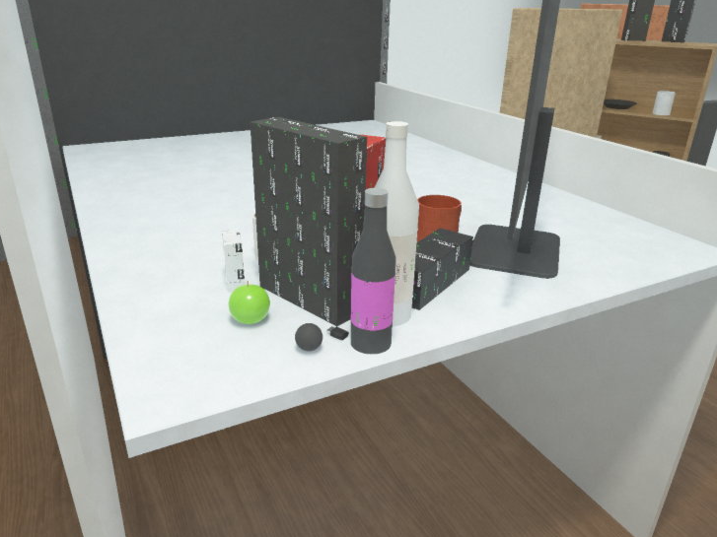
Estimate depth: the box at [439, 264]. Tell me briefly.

Seen from the camera, the box at [439, 264] lies at a depth of 36.5in.

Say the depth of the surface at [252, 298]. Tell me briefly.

Seen from the camera, the surface at [252, 298] lies at a depth of 32.7in.

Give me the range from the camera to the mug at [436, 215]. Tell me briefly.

Looking through the camera, the mug at [436, 215] is about 43.9in away.

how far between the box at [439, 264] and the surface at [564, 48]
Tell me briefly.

Measured in 3D, the distance from the box at [439, 264] to the surface at [564, 48] is 59.0in.

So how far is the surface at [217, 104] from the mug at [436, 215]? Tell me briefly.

A string stretched from the surface at [217, 104] to the mug at [436, 215] would measure 47.7in.

